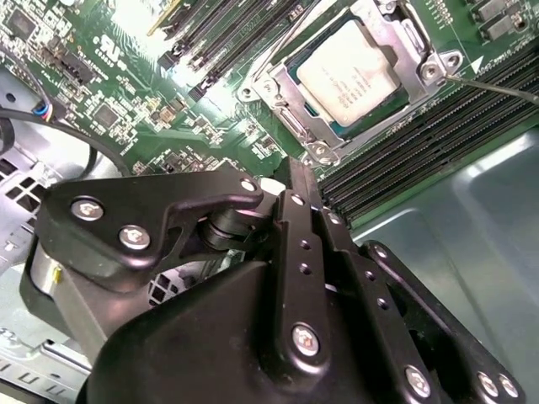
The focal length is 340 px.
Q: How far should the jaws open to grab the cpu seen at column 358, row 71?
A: 0.04 m
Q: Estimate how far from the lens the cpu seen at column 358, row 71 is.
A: 0.17 m
